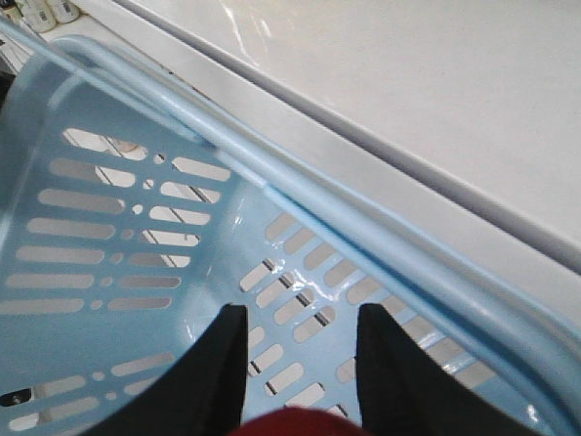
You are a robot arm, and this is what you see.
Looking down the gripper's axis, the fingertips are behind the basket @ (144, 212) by 180 millimetres.
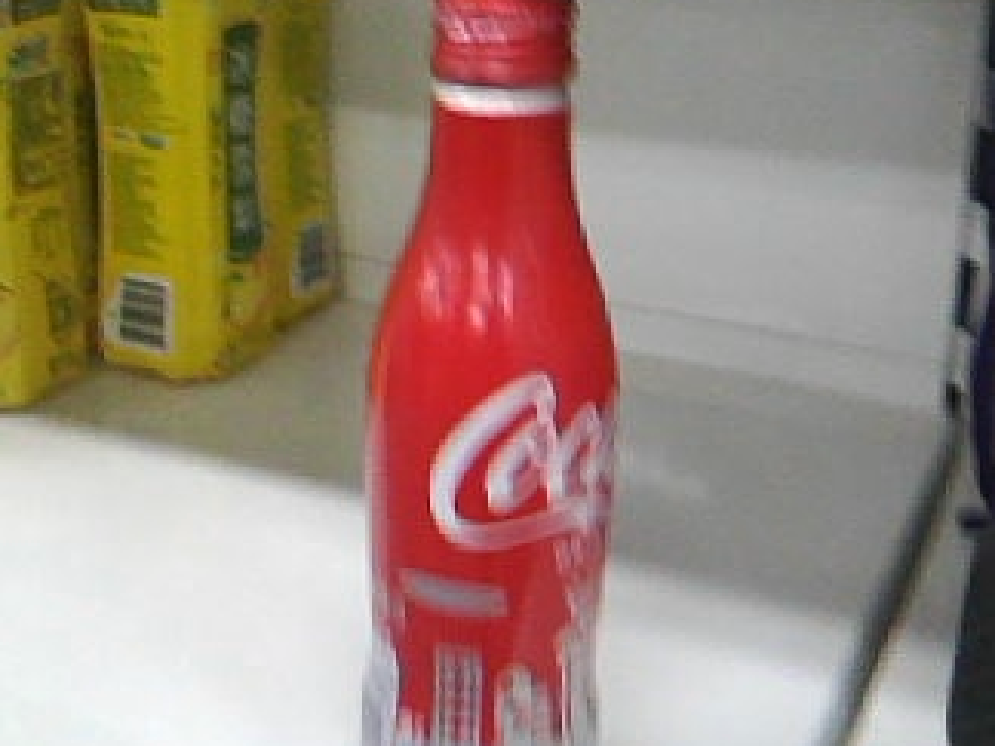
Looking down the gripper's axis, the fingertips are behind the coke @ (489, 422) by 153 millimetres.
